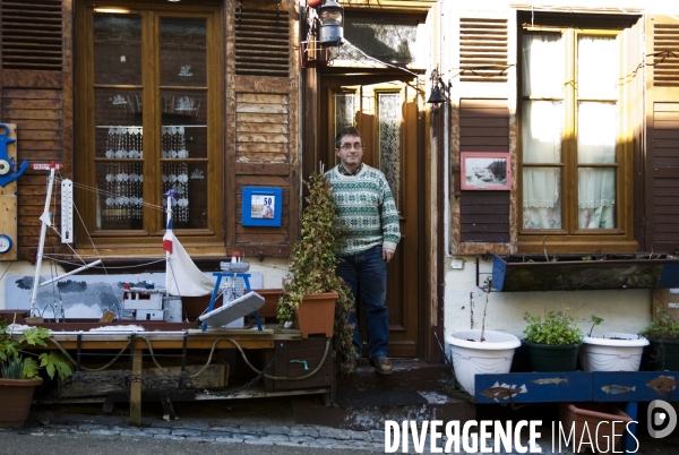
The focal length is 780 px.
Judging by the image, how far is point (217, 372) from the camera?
18.2 feet

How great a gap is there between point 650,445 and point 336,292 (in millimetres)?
2821

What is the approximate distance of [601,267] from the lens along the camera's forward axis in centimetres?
630

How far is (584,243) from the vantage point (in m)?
6.78

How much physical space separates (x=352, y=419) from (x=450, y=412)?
2.52 ft

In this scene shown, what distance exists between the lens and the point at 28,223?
591 cm

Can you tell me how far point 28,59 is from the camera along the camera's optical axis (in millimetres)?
5922

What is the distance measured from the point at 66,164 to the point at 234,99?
4.58ft

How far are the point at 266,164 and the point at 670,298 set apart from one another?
362cm

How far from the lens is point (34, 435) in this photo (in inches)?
199

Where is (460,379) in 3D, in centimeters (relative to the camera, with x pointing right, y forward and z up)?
(94, 602, -118)

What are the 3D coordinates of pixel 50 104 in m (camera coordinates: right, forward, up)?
(-2.22, 5.95, 0.94)

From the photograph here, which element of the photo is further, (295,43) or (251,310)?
(295,43)

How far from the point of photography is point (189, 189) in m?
6.37

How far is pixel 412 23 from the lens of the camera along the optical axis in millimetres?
6719

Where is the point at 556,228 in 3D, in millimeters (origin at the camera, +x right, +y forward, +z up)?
(1930, 6906, -5)

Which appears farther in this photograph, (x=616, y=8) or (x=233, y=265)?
(x=616, y=8)

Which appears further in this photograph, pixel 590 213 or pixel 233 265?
pixel 590 213

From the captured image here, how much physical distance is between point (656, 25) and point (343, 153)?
3035 millimetres

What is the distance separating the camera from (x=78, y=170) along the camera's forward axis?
20.3 feet

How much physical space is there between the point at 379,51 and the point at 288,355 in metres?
2.78
